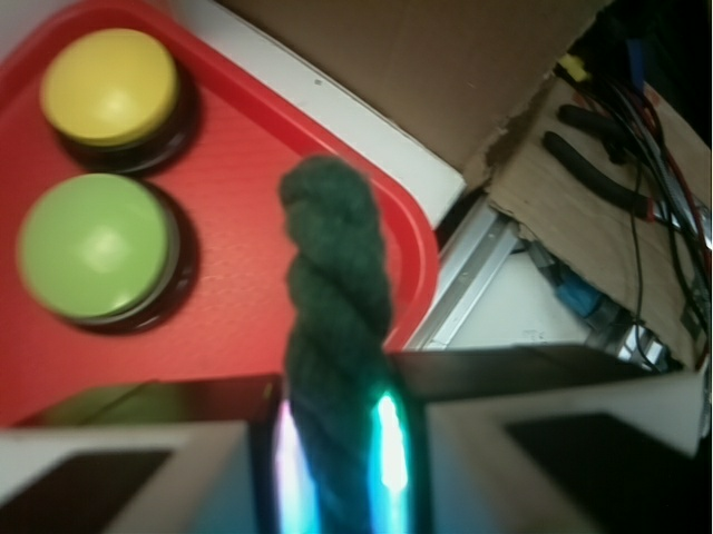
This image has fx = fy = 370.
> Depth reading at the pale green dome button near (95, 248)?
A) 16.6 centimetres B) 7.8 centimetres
A) 16.6 centimetres
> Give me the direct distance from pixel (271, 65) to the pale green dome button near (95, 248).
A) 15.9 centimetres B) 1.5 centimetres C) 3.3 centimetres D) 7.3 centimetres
A) 15.9 centimetres
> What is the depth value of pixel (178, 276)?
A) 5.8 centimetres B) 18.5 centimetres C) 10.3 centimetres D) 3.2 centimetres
B) 18.5 centimetres
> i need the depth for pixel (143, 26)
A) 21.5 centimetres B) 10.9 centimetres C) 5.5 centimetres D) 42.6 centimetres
A) 21.5 centimetres
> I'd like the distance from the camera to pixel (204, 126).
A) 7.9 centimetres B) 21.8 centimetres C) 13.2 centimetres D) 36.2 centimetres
B) 21.8 centimetres
